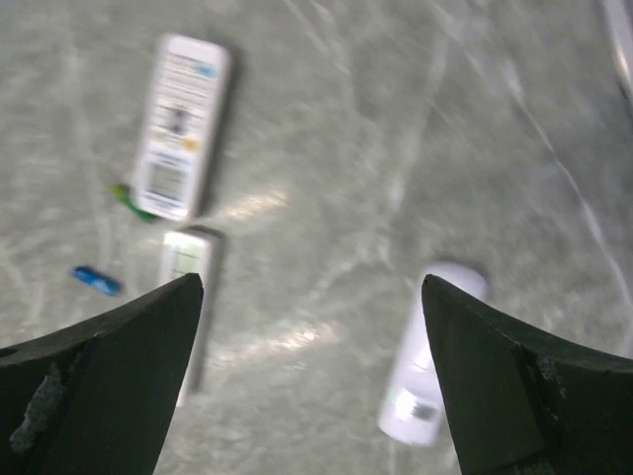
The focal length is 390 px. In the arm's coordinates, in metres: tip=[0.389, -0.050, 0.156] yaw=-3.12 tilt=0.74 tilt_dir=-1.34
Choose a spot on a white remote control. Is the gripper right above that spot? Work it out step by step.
White remote control: pixel (190, 78)
Where the gripper would land: (355, 229)
Gap right in the picture ≈ -0.116 m
Gap up in the picture ≈ 0.109 m
Picture right, in the arm's axes = (cos(yaw), sin(yaw)) = (cos(-3.12), sin(-3.12)) = (-1.000, -0.022)
Picture up, in the arm's axes = (-sin(yaw), cos(yaw)) = (0.022, -1.000)
Move = gap right × picture right + gap up × picture up = -0.116 × (-1.000, -0.022) + 0.109 × (0.022, -1.000) = (0.118, -0.106) m
New position = tip + move = (0.389, -0.050) + (0.118, -0.106) = (0.507, -0.156) m
Length of the move = √(0.118² + (-0.106)²) = 0.159 m
Lined up (within 0.02 m)? 0.159 ≥ 0.02, so no
